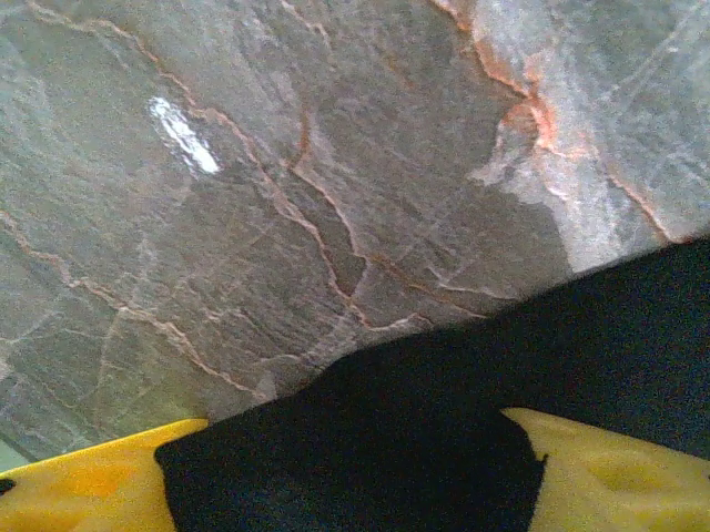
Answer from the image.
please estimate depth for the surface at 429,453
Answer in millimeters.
86 mm
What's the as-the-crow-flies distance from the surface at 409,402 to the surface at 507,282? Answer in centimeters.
2.9 cm
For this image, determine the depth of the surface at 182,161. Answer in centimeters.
6.8 cm
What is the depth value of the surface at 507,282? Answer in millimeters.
77 mm
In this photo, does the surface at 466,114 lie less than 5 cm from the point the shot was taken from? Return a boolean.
False
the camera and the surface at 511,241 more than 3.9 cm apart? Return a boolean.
True
